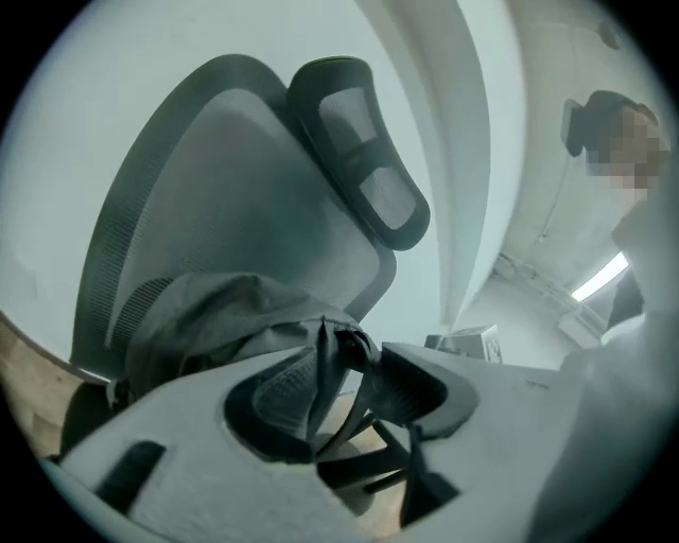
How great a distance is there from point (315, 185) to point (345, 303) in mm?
268

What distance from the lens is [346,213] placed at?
11.42 inches

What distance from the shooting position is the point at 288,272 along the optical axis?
26.2 centimetres

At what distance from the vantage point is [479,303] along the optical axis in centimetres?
272.0

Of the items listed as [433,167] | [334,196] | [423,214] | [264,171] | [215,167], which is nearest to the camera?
[215,167]

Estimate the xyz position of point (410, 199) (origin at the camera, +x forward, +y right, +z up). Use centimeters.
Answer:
(32.6, 15.4, 15.9)

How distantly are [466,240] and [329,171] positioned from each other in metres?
0.901

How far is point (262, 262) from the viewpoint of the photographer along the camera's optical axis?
0.229 m

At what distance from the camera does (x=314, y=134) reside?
189mm

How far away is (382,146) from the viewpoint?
268 millimetres

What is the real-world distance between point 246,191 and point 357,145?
0.645 ft

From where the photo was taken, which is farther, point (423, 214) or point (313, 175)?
point (423, 214)

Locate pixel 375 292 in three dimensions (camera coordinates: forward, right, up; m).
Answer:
(0.413, 0.089, -0.057)

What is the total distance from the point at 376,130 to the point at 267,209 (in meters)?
0.248

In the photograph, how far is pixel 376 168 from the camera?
0.278m

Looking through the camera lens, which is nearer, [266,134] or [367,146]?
[266,134]

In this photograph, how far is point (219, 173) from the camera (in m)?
0.150

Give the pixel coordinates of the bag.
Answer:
(212,313)
